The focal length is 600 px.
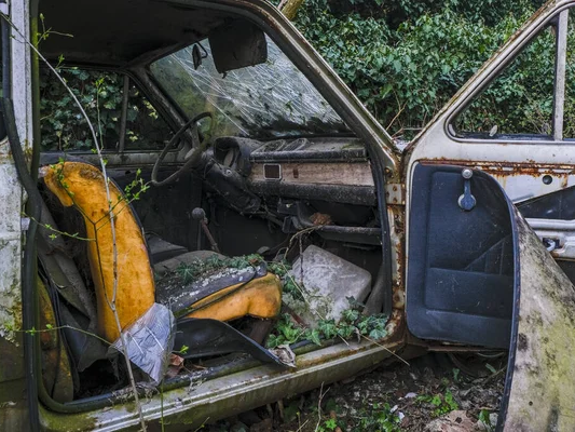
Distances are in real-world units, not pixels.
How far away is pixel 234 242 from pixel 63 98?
2337mm

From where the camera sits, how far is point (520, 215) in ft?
7.34

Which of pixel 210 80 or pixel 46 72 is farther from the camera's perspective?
pixel 46 72

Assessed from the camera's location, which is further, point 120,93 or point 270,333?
point 120,93

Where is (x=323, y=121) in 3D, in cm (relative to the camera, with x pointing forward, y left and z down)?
(299, -18, -47)

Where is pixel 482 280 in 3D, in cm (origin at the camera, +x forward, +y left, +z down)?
(240, -78, 26)

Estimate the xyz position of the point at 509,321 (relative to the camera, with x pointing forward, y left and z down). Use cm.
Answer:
(236, -88, 42)

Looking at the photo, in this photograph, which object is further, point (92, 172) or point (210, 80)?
point (210, 80)

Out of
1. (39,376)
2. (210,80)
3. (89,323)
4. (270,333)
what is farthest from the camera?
(210,80)

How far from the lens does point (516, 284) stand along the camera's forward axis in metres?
2.09

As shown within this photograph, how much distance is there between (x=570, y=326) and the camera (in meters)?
2.11

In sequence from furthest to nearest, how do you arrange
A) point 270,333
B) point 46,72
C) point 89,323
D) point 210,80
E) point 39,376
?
point 46,72, point 210,80, point 270,333, point 89,323, point 39,376

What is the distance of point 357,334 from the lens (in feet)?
8.55

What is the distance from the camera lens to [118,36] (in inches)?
129

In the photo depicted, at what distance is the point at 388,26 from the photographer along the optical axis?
1057 centimetres

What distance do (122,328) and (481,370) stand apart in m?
1.95

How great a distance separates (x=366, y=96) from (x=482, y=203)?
4.82 metres

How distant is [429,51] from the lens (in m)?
7.59

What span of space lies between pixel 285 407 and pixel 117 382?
792mm

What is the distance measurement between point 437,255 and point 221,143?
168 centimetres

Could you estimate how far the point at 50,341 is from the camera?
1.96 m

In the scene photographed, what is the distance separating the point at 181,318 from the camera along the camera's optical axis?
229 cm

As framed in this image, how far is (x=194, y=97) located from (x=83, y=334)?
6.45 ft
